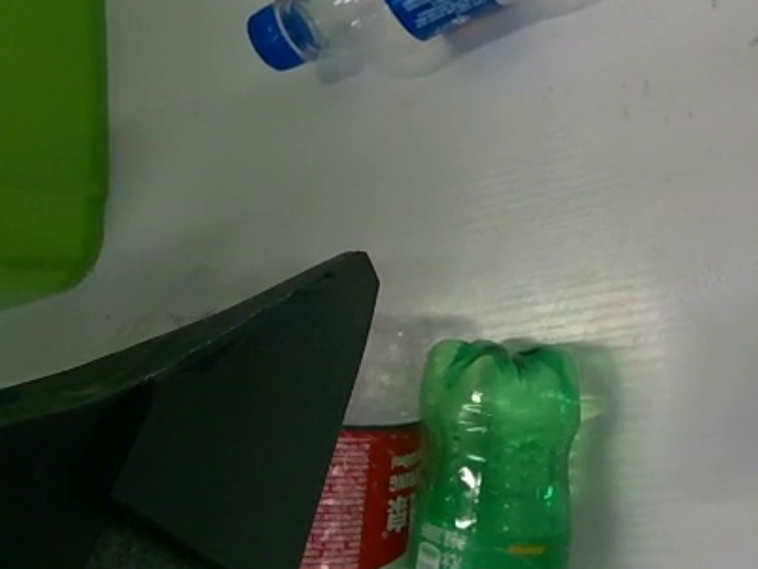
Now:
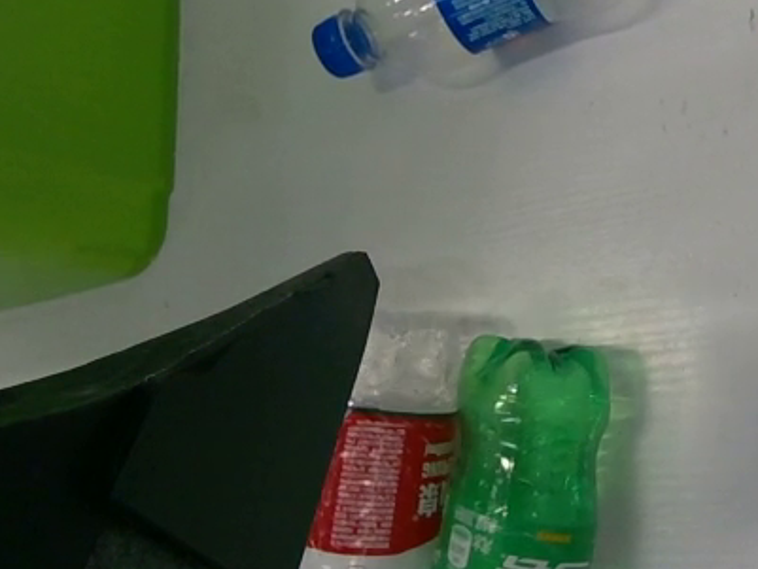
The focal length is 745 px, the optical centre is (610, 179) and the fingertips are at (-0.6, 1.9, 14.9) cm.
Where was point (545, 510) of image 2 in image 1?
[517, 522]
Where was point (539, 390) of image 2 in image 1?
[505, 395]
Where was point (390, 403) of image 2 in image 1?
[353, 416]
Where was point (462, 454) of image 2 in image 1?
[427, 466]
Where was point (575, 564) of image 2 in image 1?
out of view
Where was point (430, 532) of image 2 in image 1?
[398, 548]
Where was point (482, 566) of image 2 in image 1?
out of view
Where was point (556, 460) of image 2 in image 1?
[526, 466]
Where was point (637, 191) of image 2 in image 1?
[601, 180]
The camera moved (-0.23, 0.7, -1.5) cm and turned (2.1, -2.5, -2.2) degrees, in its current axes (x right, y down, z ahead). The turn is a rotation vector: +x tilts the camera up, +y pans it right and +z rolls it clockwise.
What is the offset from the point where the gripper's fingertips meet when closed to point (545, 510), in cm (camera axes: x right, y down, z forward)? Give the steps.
Same point in image 1: (517, 522)
Lens distortion: small
Without the rotation = (517, 522) rotated by (-2.1, 2.5, 2.2) degrees = (535, 551)
Parallax in y = 551 − 510 = 41 px
Pixels from centre = 551 − 179 = 372 px
Depth = (focal length × move down − pixels from centre × move ahead) ÷ parallax = (745 × 0.7 − 372 × (-1.5)) ÷ 41 = (521.5 − (-558)) ÷ 41 = 1079.5 ÷ 41 = 26.3 cm
Right of the camera = (x − centre x) × depth ÷ focal length = (545 − 610) × 26.3 ÷ 745 = -2.3 cm
Down from the camera = (y − centre y) × depth ÷ focal length = (510 − 179) × 26.3 ÷ 745 = 11.7 cm
Offset = (right, down, depth) − fingertips = (-2.3, 11.7, 26.3) − (-0.6, 1.9, 14.9) = (-1.7, 9.8, 11.4) cm
If I closed now, would that point be between the fingertips? no
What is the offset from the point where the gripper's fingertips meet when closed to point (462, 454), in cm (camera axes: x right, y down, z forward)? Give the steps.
Same point in image 1: (427, 466)
Lens distortion: small
Without the rotation = (427, 466) rotated by (-2.1, 2.5, 2.2) degrees = (447, 488)
Parallax in y = 488 − 454 = 34 px
Pixels from centre = 488 − 179 = 309 px
Depth = (focal length × move down − pixels from centre × move ahead) ÷ parallax = (745 × 0.7 − 309 × (-1.5)) ÷ 34 = (521.5 − (-463.5)) ÷ 34 = 985 ÷ 34 = 29.0 cm
Right of the camera = (x − centre x) × depth ÷ focal length = (462 − 610) × 29.0 ÷ 745 = -5.8 cm
Down from the camera = (y − centre y) × depth ÷ focal length = (454 − 179) × 29.0 ÷ 745 = 10.7 cm
Offset = (right, down, depth) − fingertips = (-5.8, 10.7, 29.0) − (-0.6, 1.9, 14.9) = (-5.2, 8.8, 14.1) cm
If I closed now, would that point be between the fingertips? no
